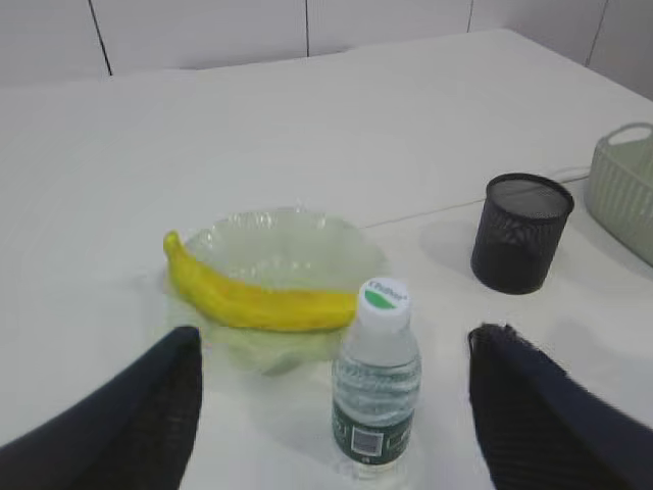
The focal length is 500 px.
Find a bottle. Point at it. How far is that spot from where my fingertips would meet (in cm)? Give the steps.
Where the fingertips would meet: at (337, 360), depth ≈ 12.0 cm
Bottle: at (378, 366), depth ≈ 30.8 cm
Ahead = object depth − fingertip depth = 30.8 − 12.0 = 18.8 cm
Right of the fingertips ≈ 2.8 cm
Down from the fingertips ≈ 5.3 cm
Distance = √(ahead² + right² + down²) = √(18.8² + 2.8² + 5.3²) = 19.7 cm
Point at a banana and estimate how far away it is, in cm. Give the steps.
Pixel: (241, 305)
Opposite edges: (168, 267), (341, 327)
Apparent size = √((341 − 168)² + (327 − 267)²) = 183 px
True size ≈ 17.0 cm
Depth = focal length × true size / apparent size = 500 × 17.0 / 183 = 46.4 cm
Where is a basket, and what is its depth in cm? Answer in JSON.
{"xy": [619, 189], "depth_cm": 57.3}
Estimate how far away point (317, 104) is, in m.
0.89
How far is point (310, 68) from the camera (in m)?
1.01
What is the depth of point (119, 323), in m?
0.50
